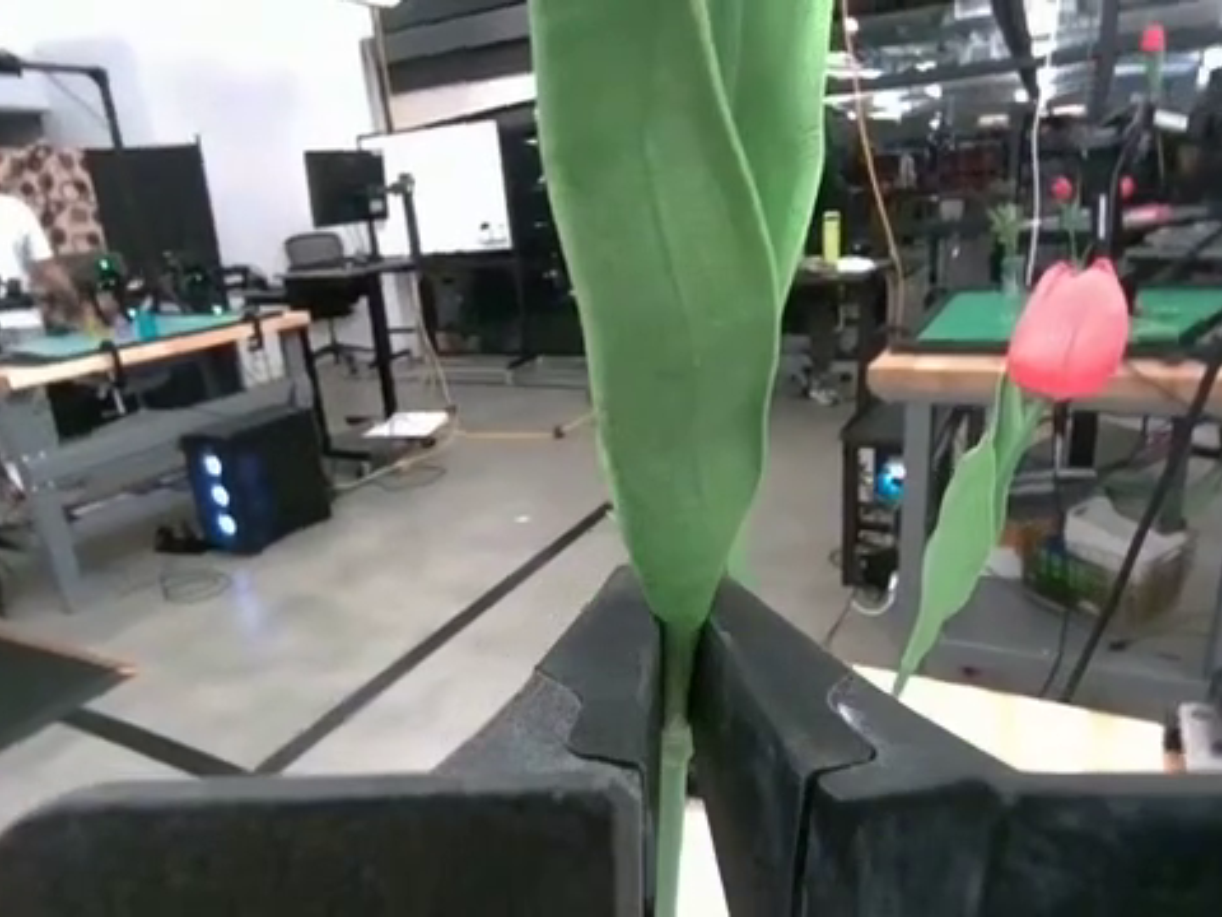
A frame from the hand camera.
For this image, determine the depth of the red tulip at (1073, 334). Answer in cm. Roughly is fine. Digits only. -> 26
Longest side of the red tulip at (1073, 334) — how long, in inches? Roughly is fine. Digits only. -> 2
